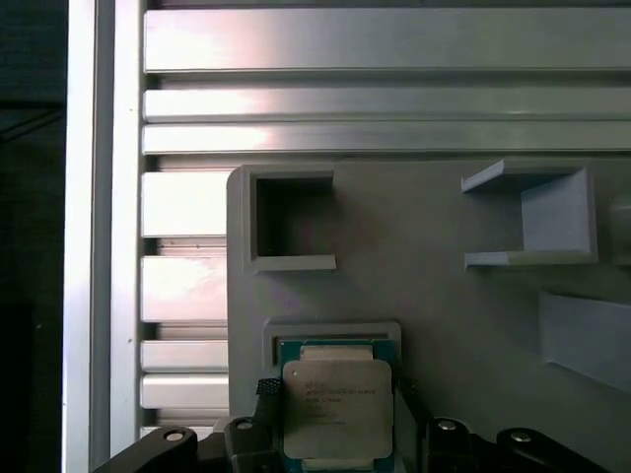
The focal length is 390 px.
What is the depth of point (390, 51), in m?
0.187
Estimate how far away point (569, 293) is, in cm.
17.6
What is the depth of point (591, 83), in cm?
18.8
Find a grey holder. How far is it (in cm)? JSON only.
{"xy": [555, 191], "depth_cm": 15.3}
